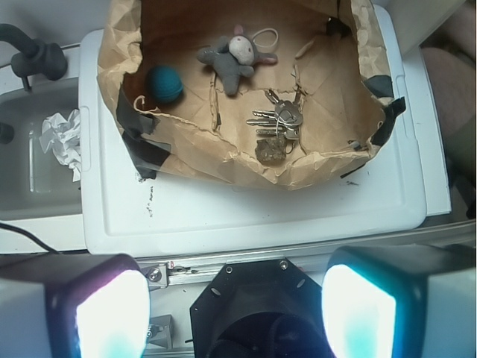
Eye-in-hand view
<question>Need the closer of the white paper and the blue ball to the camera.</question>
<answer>the blue ball</answer>
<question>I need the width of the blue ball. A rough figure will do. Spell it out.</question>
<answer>four centimetres</answer>
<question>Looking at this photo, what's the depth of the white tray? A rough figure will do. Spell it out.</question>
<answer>twenty-nine centimetres</answer>
